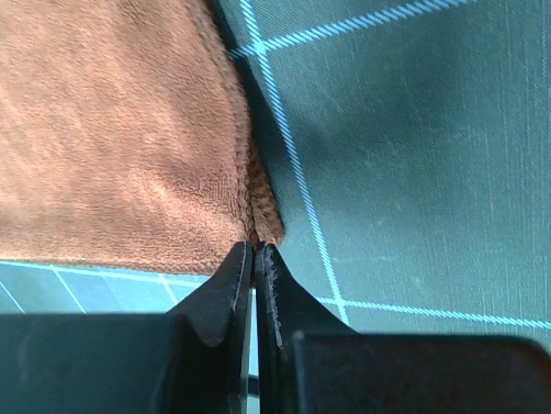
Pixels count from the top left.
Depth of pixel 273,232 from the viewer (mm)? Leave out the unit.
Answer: 167
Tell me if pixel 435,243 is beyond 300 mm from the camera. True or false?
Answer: false
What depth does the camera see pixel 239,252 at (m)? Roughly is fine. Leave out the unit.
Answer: 0.13
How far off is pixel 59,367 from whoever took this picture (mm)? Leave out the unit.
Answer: 32
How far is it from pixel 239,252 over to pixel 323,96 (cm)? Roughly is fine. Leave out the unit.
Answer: 5
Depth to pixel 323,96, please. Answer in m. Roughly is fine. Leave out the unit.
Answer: 0.13
